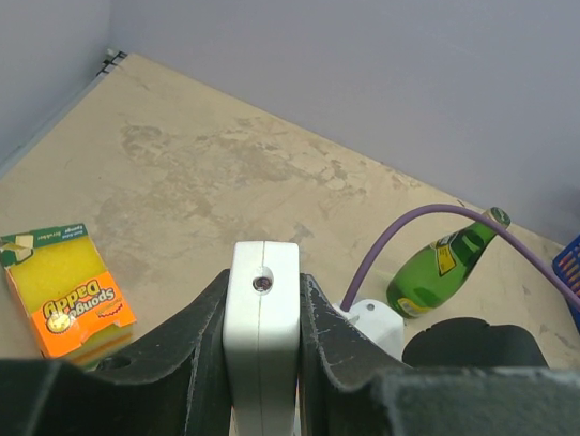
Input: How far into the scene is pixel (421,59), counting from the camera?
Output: 64.3 cm.
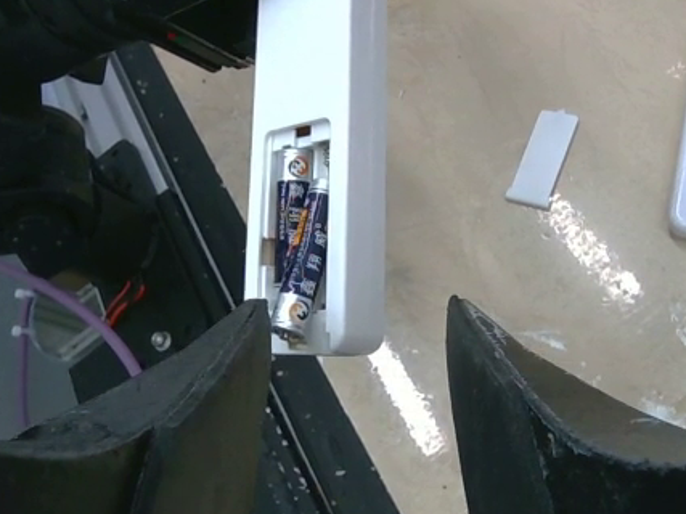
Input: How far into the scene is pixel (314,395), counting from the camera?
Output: 39.0 cm.
